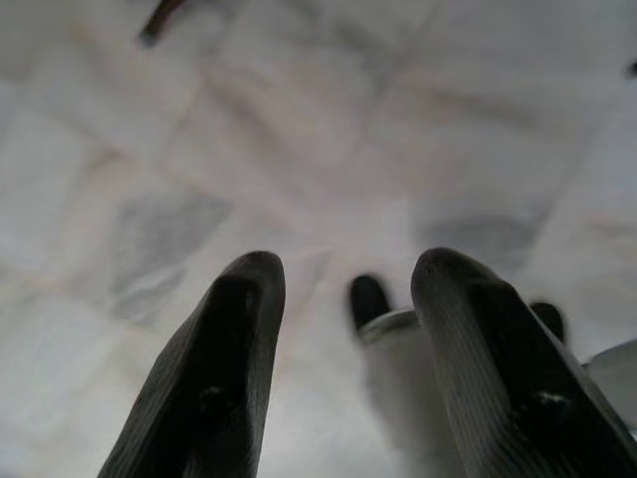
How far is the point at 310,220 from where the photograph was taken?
677 mm

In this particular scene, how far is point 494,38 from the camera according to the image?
2.544 feet

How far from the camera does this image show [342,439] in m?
0.642

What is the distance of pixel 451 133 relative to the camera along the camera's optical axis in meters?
0.745

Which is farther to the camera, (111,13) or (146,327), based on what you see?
(111,13)

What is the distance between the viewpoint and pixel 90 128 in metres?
0.782

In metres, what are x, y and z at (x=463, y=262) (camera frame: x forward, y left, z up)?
(0.092, -0.033, -0.005)

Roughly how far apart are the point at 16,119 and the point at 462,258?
970 millimetres

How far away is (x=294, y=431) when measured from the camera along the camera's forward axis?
0.649 meters

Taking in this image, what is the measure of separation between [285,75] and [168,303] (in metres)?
0.451

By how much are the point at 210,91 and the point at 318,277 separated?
1.316 ft

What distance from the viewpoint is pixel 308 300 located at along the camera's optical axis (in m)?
0.662

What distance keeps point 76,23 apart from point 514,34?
2.805ft

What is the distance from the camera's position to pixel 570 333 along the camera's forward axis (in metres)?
0.642

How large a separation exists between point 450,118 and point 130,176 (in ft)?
1.959

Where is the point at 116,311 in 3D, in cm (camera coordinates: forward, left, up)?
(68.8, 34.0, -12.2)

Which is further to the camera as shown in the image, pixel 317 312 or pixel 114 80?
pixel 114 80

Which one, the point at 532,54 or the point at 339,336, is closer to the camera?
the point at 339,336

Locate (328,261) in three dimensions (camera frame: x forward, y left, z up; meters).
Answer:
(0.667, -0.017, -0.036)

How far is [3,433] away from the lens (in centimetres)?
70.1

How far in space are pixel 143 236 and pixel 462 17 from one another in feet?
2.354
